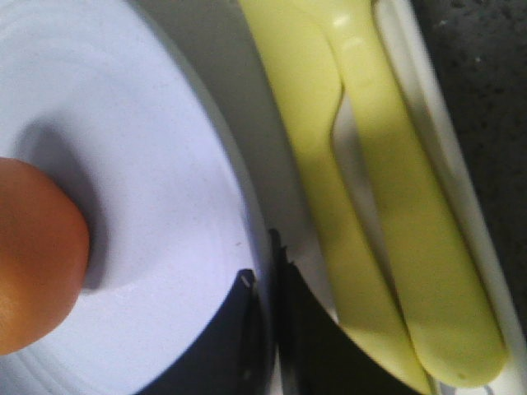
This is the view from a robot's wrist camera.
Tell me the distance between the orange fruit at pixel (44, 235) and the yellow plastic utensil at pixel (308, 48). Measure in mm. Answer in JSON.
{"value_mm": 111}

